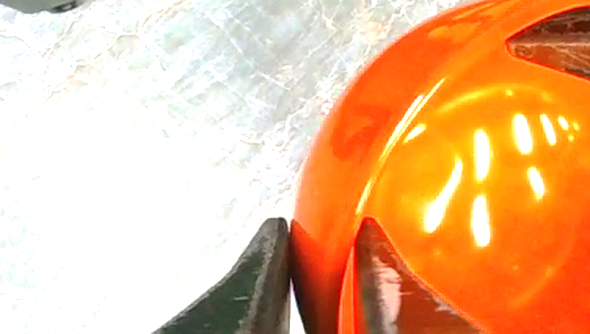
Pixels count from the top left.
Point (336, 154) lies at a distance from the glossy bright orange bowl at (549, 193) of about 78 mm.
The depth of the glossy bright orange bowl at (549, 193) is 171 mm.
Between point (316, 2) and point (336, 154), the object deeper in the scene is point (316, 2).
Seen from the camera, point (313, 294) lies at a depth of 117 mm.
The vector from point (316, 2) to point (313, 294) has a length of 241 mm.
